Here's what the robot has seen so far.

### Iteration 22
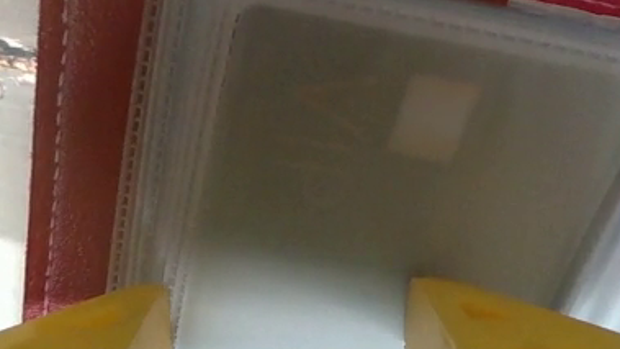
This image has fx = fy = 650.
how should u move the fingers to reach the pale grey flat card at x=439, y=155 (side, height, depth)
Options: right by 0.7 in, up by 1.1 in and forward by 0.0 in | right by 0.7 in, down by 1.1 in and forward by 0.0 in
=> right by 0.7 in, up by 1.1 in and forward by 0.0 in

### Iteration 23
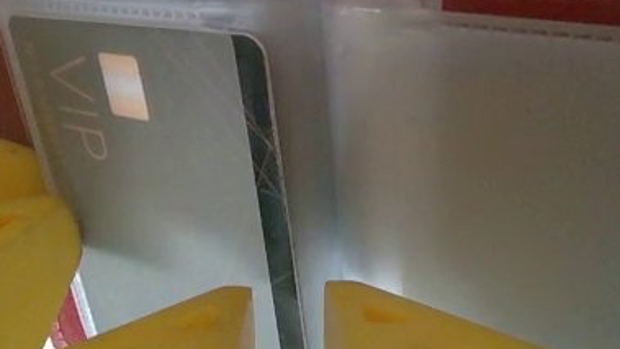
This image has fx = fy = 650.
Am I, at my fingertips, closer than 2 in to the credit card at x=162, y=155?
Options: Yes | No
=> Yes

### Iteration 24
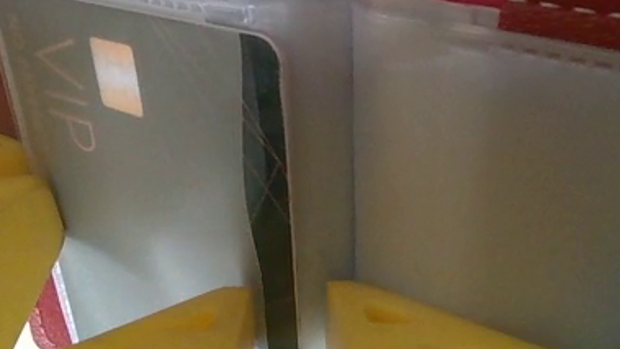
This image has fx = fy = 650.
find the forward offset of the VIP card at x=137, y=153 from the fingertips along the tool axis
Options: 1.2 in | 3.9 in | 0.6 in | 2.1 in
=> 0.6 in
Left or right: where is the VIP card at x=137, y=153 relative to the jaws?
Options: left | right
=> left

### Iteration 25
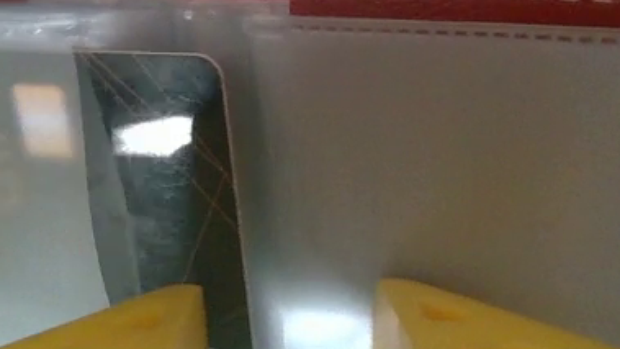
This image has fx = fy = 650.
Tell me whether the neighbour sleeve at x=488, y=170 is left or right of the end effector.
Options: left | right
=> right
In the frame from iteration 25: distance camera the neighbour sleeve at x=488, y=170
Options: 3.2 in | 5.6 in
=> 3.2 in
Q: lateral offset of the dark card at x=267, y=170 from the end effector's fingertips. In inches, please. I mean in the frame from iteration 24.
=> left by 0.1 in
